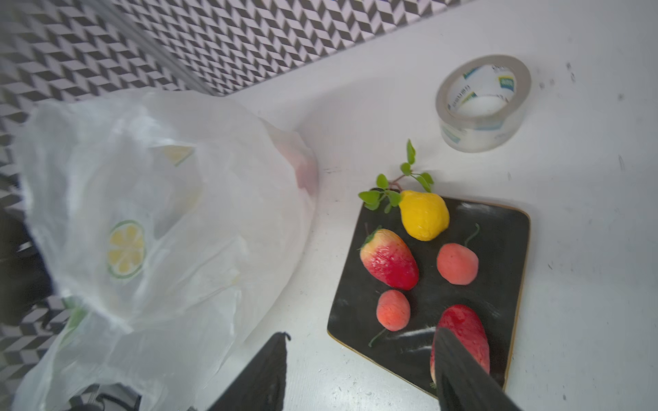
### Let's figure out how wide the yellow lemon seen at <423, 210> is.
about 5 centimetres

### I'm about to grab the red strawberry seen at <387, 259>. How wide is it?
about 5 centimetres

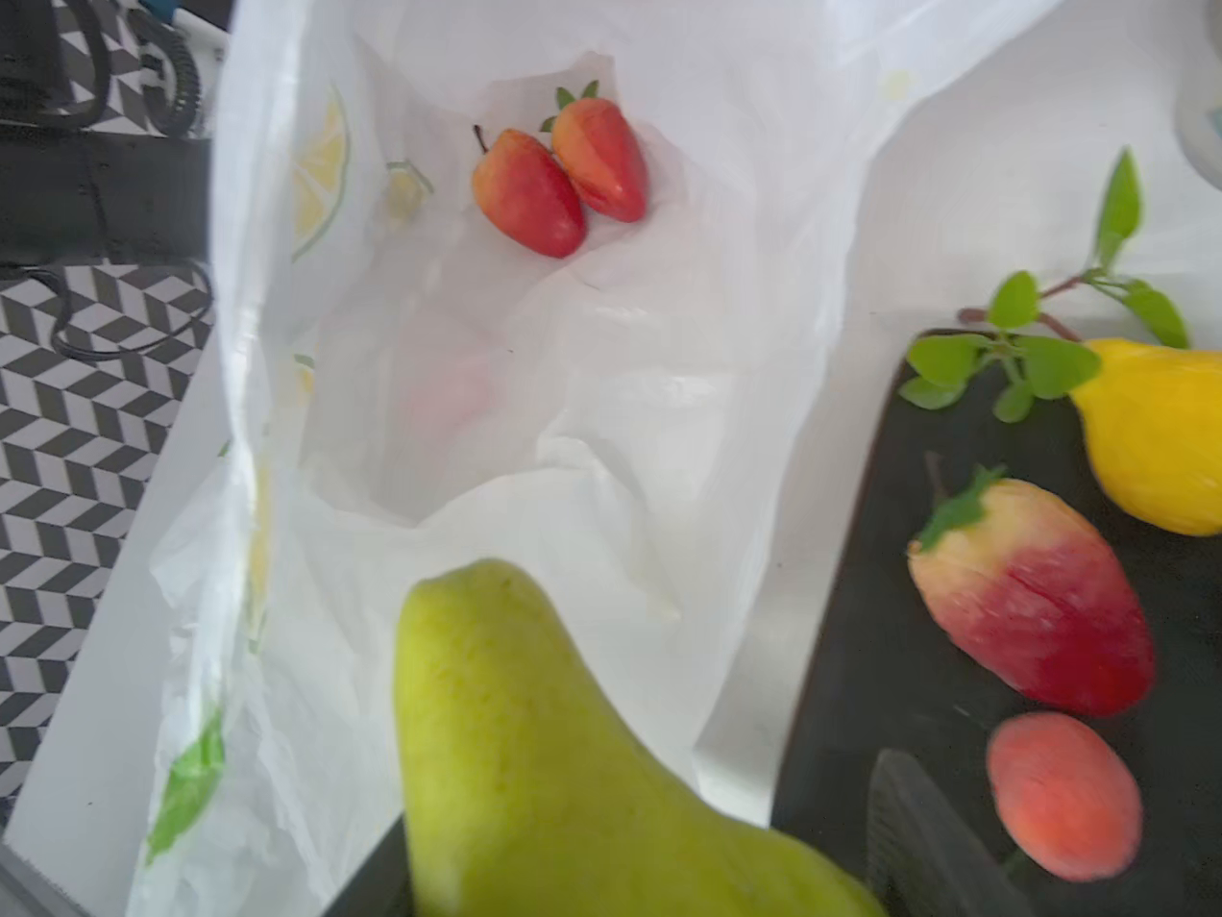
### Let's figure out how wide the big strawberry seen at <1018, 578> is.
about 5 centimetres

